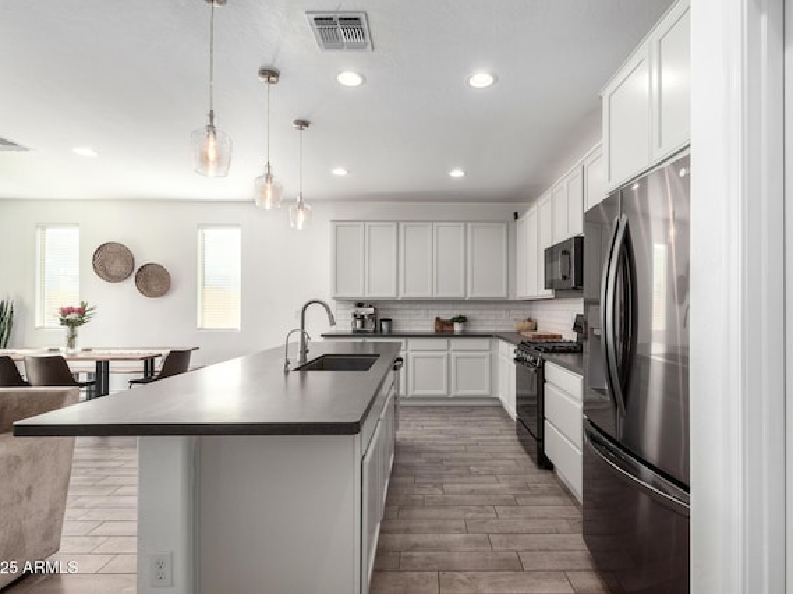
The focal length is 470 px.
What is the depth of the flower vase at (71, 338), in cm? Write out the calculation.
Edges: (71, 326), (71, 354)
True span ≈ 28.9 cm
Apparent span = 354 − 326 = 28 px
Distance from the camera = focal length × true span ÷ apparent span = 470 × 28.9 ÷ 28 = 485.1 cm
